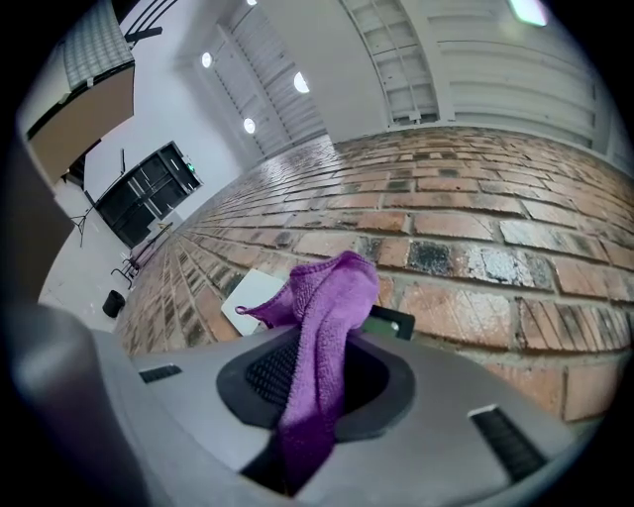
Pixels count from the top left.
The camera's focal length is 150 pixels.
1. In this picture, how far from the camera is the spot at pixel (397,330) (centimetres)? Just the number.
10.3
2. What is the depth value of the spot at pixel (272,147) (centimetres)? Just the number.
442.3
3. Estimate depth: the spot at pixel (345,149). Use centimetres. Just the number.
69.2
